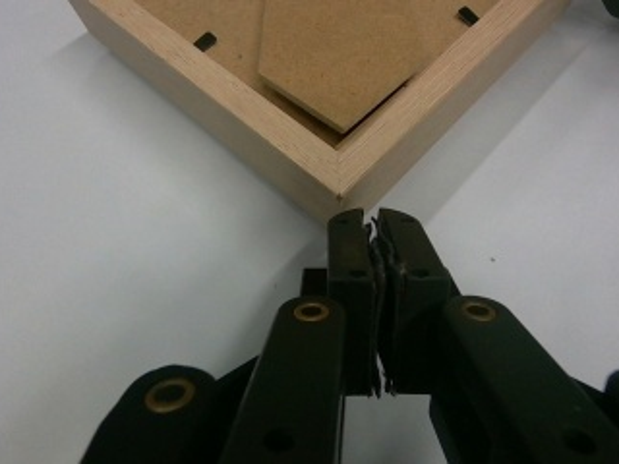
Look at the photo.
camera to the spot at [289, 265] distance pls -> Roughly 0.120 m
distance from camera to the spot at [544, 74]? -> Roughly 0.142 m
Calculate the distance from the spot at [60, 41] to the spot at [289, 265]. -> Roughly 0.131 m
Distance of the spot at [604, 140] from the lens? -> Roughly 0.129 m
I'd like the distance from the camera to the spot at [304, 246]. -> Roughly 0.122 m
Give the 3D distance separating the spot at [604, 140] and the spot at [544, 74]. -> Roughly 0.031 m
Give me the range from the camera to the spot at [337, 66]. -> Roughly 0.109 m
